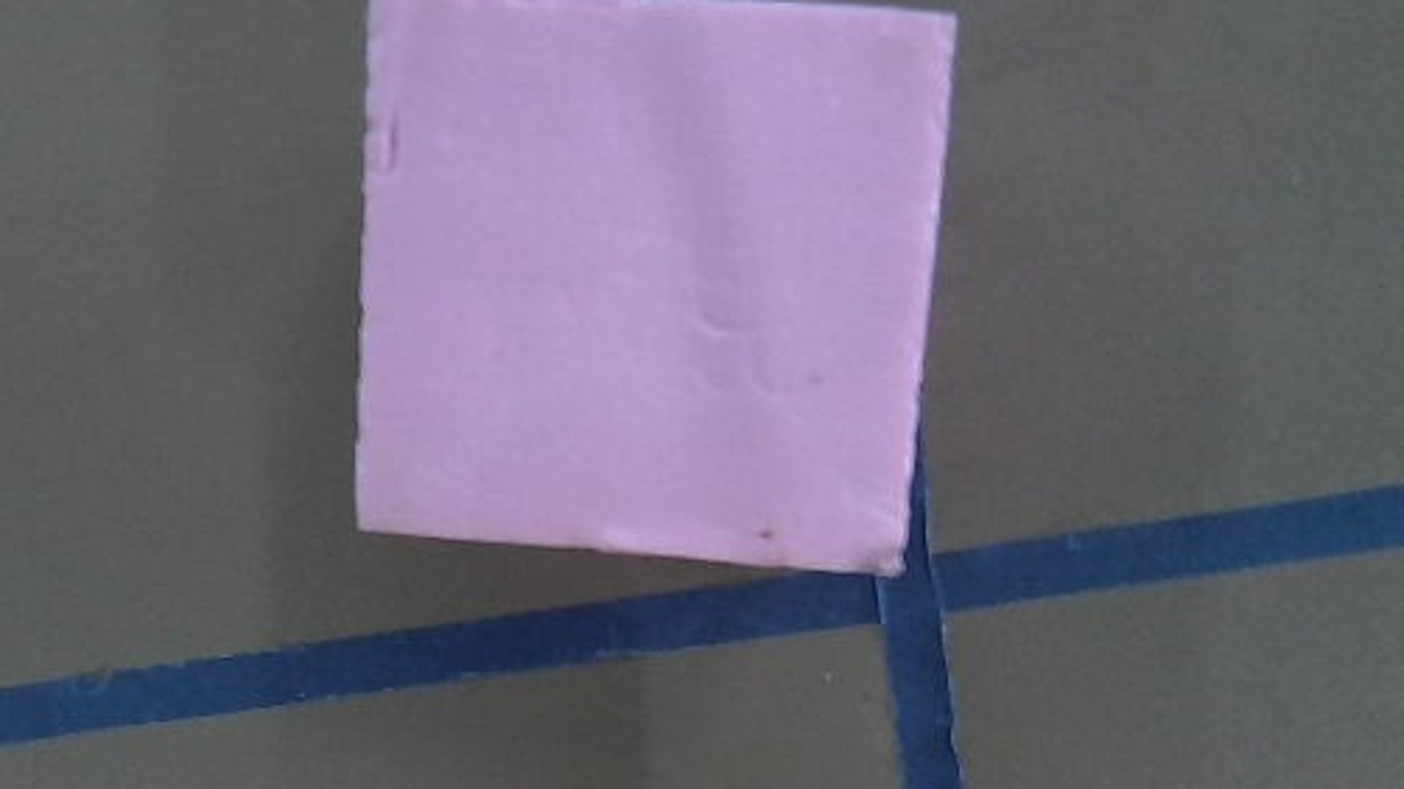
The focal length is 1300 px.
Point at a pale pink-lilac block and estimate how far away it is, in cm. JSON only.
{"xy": [644, 314], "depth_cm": 14.3}
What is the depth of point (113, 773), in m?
0.22
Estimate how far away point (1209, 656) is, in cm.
20.4
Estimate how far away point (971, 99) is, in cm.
19.3
